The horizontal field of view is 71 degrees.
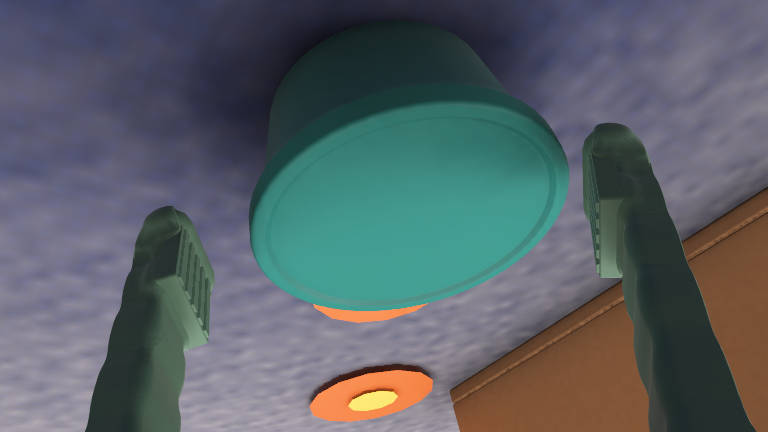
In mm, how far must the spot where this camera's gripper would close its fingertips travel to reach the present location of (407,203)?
8

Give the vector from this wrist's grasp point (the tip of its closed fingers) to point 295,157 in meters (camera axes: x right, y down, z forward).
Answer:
(-0.026, -0.014, -0.024)

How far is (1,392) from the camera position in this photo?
34.4cm

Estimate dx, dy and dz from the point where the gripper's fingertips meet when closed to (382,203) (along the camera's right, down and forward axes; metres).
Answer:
(-0.002, -0.002, 0.002)

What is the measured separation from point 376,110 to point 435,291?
0.108m

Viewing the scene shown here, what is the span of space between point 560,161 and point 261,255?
0.106 metres

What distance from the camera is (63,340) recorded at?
0.311 meters

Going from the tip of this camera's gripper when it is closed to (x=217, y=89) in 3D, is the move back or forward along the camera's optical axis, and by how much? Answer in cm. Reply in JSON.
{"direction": "forward", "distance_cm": 2.4}

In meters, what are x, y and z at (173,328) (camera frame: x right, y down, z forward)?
(-0.056, 0.030, 0.143)

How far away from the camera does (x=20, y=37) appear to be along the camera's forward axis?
171mm

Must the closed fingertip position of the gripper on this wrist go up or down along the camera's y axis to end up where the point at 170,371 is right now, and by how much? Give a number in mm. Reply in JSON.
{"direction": "down", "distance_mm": 40}

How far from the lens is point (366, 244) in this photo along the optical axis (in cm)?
19.5

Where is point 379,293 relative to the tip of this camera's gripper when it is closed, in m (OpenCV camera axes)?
(-0.003, 0.035, 0.047)

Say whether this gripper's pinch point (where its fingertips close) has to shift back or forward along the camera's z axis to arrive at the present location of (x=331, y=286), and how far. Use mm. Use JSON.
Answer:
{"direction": "forward", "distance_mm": 36}

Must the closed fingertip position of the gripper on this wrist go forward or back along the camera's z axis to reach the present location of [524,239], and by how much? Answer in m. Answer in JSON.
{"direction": "forward", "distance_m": 0.036}

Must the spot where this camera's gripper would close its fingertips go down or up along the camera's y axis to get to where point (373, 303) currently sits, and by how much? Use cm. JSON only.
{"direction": "down", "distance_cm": 4.0}

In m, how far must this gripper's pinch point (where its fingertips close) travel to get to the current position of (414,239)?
0.026

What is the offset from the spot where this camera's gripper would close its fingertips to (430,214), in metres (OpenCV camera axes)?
(0.015, 0.002, 0.012)

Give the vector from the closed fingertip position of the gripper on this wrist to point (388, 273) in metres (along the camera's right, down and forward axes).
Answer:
(0.001, 0.025, 0.036)

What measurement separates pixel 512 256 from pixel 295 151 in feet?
0.354
